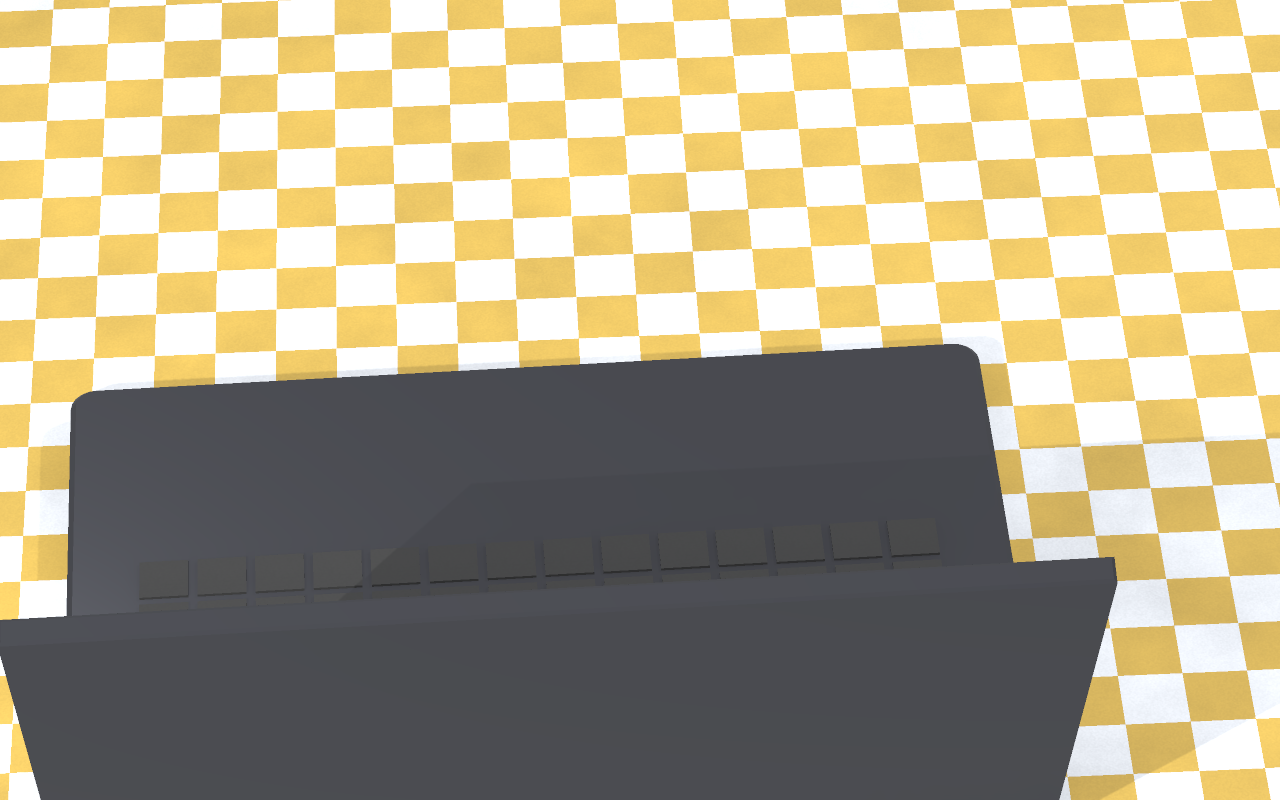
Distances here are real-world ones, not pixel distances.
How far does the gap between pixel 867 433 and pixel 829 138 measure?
0.164m

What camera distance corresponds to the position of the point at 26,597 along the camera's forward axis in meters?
1.620

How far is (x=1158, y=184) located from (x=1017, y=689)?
0.370 m

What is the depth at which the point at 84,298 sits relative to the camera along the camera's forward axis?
1723mm

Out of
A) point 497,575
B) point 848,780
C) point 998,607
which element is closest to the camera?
point 998,607

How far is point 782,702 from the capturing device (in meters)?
1.432

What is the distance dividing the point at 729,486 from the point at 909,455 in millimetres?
62

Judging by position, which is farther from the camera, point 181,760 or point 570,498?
point 570,498

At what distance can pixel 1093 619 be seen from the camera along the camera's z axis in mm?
1389

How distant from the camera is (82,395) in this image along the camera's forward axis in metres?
1.671

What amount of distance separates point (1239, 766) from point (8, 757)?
1.291 ft

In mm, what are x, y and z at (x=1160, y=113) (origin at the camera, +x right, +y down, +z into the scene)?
(190, -104, 1787)

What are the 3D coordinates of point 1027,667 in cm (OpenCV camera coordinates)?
(11.2, 7.7, 141.9)

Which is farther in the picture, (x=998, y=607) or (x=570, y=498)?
(x=570, y=498)

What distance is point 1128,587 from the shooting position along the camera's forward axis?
161.8 cm

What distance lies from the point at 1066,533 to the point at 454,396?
21.3cm

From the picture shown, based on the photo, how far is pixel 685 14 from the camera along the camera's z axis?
6.002ft

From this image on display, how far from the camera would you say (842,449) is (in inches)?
64.90

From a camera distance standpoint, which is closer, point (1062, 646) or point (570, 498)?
point (1062, 646)

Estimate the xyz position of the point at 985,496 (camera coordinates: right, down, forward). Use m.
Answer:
(0.115, 0.032, 1.632)

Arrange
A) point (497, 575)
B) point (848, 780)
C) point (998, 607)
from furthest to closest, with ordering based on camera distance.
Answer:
point (497, 575) > point (848, 780) > point (998, 607)

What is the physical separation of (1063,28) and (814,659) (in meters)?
0.482

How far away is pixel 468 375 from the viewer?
1.676 m
